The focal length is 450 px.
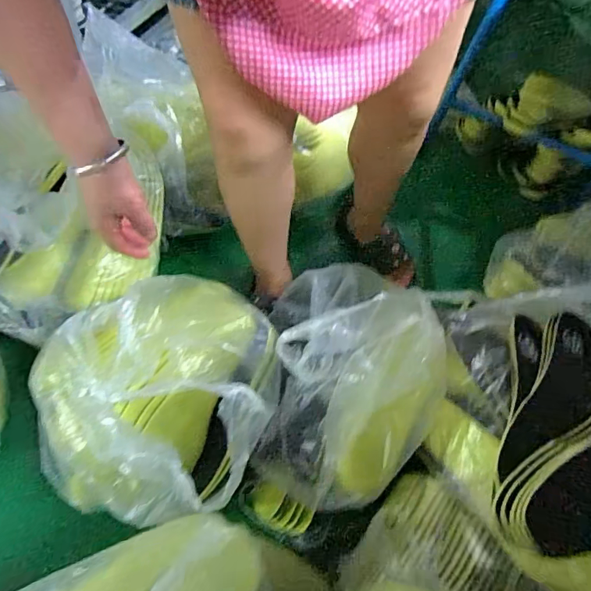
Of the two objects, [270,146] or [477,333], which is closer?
[270,146]

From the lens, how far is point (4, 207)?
0.572 meters

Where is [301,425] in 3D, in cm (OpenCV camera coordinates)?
(0.8, 17.7, 60.7)

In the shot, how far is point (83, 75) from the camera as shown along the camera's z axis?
36.4 cm

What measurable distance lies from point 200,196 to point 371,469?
0.561m

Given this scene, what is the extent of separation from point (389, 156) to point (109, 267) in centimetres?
45.4

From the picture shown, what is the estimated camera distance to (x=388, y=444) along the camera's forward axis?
1.851ft

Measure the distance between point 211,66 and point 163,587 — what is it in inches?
19.61

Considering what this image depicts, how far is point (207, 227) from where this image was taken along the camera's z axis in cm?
85.7

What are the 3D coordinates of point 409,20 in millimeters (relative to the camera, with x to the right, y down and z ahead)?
(108, -260, 422)

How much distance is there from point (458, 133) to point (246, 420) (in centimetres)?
88.6

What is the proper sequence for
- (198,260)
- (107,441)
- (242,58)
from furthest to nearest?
(198,260)
(107,441)
(242,58)

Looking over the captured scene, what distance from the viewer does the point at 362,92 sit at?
46.4cm

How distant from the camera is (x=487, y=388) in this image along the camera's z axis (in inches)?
24.17

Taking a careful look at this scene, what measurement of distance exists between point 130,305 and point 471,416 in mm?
461

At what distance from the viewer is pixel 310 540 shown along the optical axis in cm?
66.2

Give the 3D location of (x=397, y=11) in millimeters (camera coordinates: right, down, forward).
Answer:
(94, -262, 412)

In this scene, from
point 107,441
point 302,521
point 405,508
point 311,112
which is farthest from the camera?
point 302,521

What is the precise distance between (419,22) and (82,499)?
72.3 cm

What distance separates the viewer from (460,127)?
1.073m

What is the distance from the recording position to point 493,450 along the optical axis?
0.574 m

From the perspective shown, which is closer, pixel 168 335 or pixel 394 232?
pixel 168 335

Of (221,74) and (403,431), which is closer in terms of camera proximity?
(221,74)
